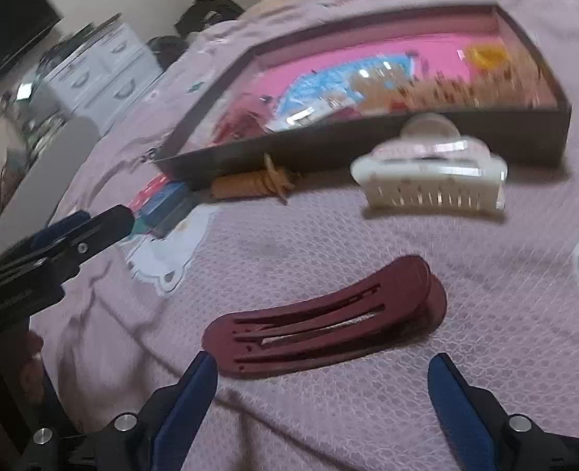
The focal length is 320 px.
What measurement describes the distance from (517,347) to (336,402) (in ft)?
0.25

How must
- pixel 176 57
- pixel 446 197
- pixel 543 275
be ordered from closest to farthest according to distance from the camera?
pixel 543 275, pixel 446 197, pixel 176 57

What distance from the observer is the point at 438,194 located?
142 mm

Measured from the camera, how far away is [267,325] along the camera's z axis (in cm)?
14.4

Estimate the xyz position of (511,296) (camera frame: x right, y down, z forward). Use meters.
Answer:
(0.090, 0.023, 0.105)

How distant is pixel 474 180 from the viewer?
0.409ft

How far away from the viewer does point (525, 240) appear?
11.5 centimetres

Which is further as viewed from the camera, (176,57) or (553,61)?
(176,57)

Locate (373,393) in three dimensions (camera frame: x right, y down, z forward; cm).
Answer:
(3.2, 6.1, 11.1)

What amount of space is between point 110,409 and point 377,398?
0.18 metres

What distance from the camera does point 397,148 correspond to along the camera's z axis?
0.513ft

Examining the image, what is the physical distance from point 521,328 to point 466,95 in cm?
13.2

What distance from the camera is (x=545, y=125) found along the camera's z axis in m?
0.12

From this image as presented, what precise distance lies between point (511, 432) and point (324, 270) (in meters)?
0.11

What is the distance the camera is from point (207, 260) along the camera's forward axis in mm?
203

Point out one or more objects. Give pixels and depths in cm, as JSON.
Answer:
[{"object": "maroon hair clip", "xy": [326, 317], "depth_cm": 13.4}]

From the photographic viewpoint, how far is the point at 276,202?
0.685 feet

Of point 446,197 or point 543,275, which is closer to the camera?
point 543,275
